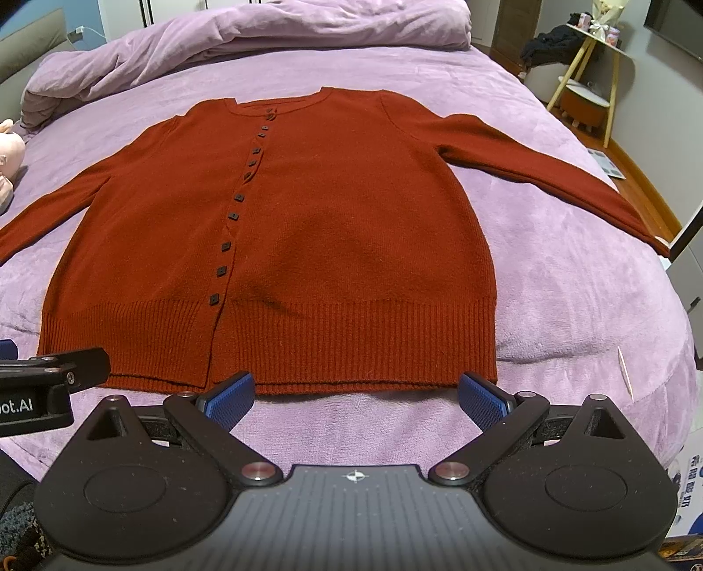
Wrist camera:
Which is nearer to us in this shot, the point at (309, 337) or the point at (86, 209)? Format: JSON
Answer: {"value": "point at (309, 337)"}
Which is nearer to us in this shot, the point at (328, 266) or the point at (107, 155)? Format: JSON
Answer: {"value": "point at (328, 266)"}
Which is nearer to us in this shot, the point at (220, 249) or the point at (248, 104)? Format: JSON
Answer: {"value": "point at (220, 249)"}
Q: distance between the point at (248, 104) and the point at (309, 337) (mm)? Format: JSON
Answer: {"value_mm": 475}
